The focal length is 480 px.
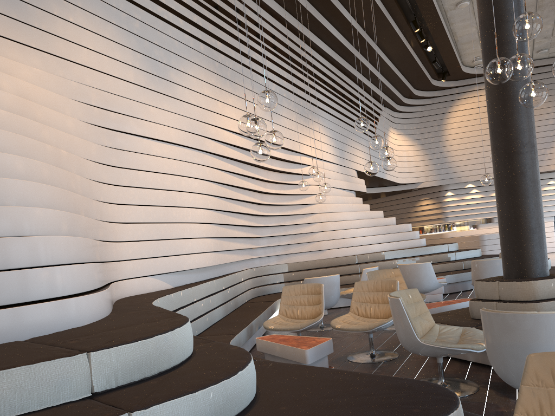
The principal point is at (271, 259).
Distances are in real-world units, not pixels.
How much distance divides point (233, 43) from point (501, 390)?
18.6 feet

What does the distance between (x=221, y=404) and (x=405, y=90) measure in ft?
48.0

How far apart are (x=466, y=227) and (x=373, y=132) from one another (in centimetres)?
595

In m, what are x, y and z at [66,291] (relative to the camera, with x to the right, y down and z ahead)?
(-1.15, 0.18, 2.69)

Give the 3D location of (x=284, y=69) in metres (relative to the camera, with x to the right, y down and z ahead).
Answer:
(0.22, -3.35, 8.39)

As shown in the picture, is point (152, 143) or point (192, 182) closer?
point (152, 143)

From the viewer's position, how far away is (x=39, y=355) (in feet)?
6.05

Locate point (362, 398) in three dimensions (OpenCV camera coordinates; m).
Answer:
(0.38, 0.59, 2.02)

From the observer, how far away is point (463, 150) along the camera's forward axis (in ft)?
51.5

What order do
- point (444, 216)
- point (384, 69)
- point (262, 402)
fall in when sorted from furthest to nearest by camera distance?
point (444, 216) → point (384, 69) → point (262, 402)

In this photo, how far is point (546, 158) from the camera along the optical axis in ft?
49.6

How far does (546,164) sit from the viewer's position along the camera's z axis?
1511cm

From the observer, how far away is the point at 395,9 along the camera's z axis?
1008 centimetres

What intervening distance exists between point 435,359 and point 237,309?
10.8 ft

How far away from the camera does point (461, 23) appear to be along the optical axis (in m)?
11.6

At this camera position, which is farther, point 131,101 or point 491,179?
point 491,179

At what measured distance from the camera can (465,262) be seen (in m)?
9.60

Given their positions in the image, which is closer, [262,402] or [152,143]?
[262,402]

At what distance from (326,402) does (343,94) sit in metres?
10.5

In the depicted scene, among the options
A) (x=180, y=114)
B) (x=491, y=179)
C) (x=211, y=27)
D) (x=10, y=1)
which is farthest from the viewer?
(x=491, y=179)

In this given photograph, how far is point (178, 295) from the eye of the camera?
463cm

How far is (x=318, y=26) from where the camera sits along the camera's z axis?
9.30 metres

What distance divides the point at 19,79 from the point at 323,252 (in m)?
6.53
